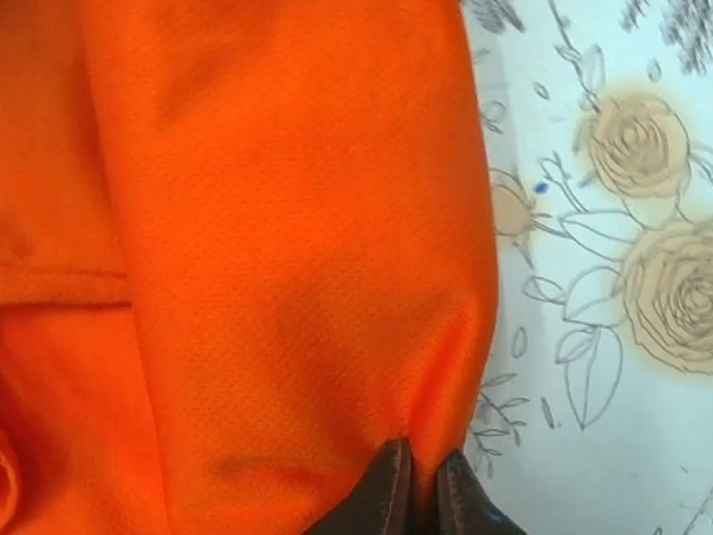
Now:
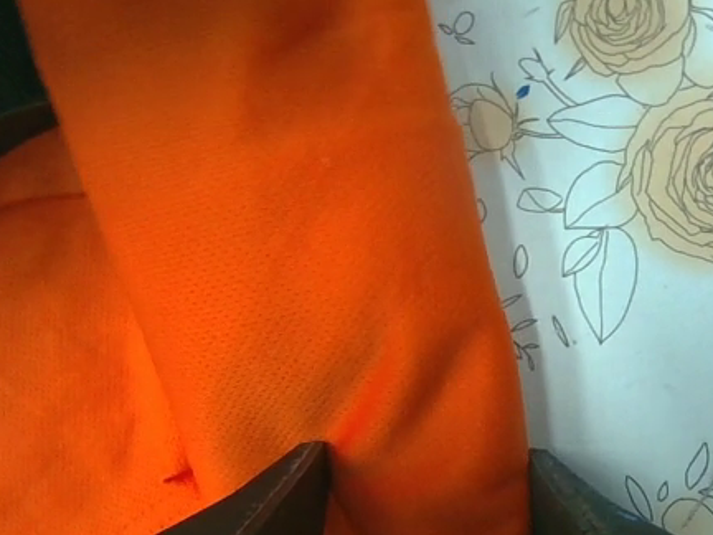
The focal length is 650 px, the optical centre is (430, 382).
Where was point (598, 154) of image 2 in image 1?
[600, 259]
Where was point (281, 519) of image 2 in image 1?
on the gripper
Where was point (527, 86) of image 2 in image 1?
[545, 184]
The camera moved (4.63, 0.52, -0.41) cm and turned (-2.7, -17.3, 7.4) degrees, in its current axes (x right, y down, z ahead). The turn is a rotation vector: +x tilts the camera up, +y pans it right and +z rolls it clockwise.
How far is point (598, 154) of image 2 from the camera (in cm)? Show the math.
In image 1: (600, 259)
Lens distortion: small
With the camera's turn undone = (600, 259) rotated by (2.7, 17.3, -7.4) degrees = (815, 170)
Parallax in x = 815 - 598 = 217 px
Pixels from centre = 815 - 430 = 385 px
Depth = (focal length * move right - pixels from centre * move ahead) / parallax = (650 * 4.63 - 385 * (-0.41)) / 217 = (3009.5 - (-157.85)) / 217 = 3167.35 / 217 = 14.6 cm
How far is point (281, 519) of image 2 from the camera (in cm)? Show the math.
In image 1: it moves with the camera, so can't triangulate
Estimated depth ≈ 10.3 cm
